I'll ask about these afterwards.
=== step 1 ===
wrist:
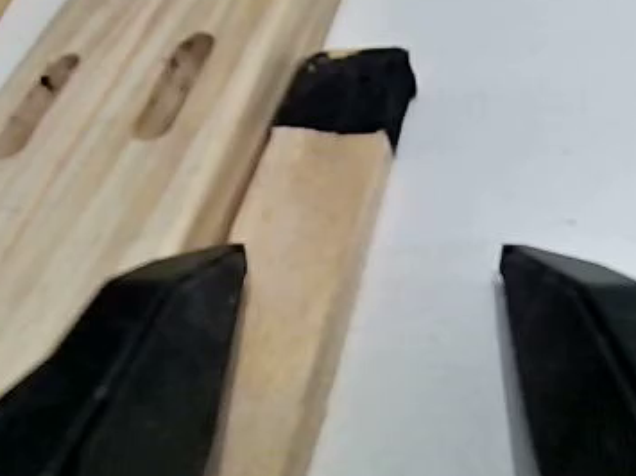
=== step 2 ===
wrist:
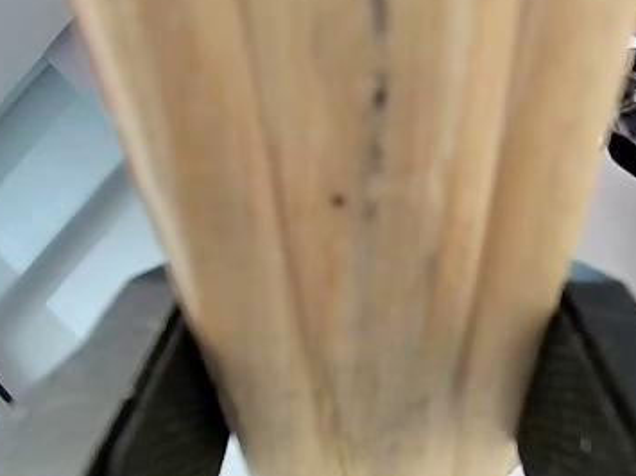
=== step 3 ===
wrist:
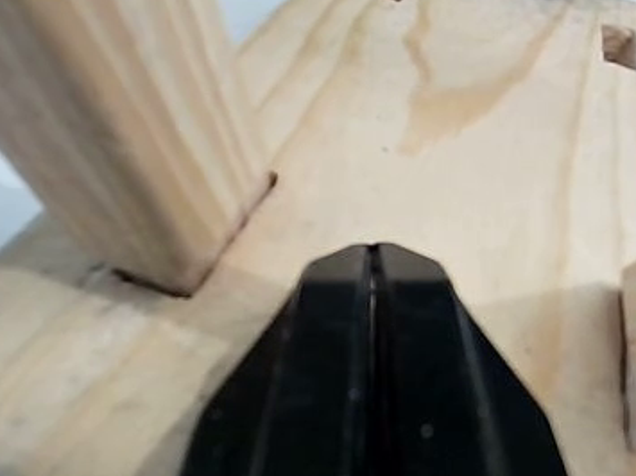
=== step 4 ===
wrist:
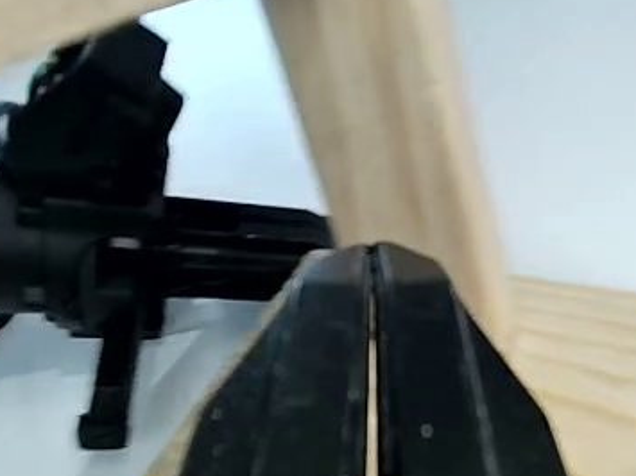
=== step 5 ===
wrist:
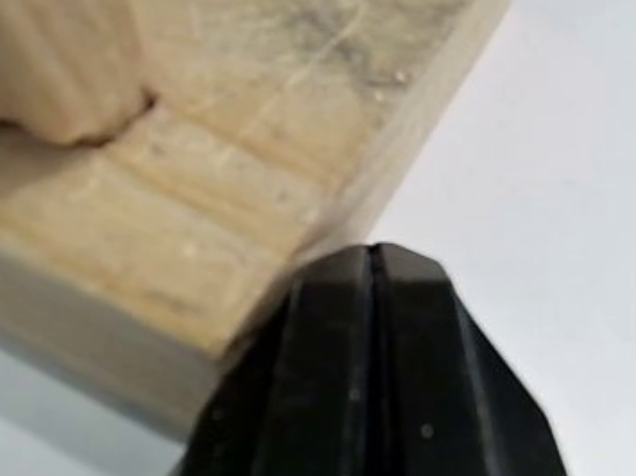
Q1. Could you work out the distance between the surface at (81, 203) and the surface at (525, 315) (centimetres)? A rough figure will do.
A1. Approx. 8 centimeters.

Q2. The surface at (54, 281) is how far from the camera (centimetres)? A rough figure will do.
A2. Approx. 8 centimeters.

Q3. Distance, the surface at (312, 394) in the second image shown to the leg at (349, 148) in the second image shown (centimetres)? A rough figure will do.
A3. Approx. 3 centimeters.

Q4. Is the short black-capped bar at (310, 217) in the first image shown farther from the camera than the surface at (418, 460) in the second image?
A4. Yep.

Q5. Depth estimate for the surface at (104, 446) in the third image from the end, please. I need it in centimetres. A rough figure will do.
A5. Approx. 8 centimeters.

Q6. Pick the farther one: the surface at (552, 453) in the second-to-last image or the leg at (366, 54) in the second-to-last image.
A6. The leg at (366, 54) in the second-to-last image.

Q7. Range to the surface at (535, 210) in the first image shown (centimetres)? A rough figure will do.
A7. Approx. 11 centimeters.

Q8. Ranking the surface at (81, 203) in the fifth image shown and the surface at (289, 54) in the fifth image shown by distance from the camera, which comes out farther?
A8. The surface at (289, 54) in the fifth image shown.

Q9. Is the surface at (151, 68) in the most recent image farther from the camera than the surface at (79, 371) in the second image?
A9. Yep.

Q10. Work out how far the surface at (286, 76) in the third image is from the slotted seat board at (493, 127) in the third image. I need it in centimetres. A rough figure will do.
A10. Approx. 5 centimeters.

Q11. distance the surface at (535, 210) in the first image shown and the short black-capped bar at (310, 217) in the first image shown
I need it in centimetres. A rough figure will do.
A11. Approx. 4 centimeters.

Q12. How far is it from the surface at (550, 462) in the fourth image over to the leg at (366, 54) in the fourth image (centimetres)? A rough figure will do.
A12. Approx. 10 centimeters.

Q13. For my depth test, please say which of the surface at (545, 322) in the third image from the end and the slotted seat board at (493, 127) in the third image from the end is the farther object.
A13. The slotted seat board at (493, 127) in the third image from the end.

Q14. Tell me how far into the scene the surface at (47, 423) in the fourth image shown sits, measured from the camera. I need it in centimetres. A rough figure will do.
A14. Approx. 19 centimeters.

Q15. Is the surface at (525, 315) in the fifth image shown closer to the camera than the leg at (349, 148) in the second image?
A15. Nope.

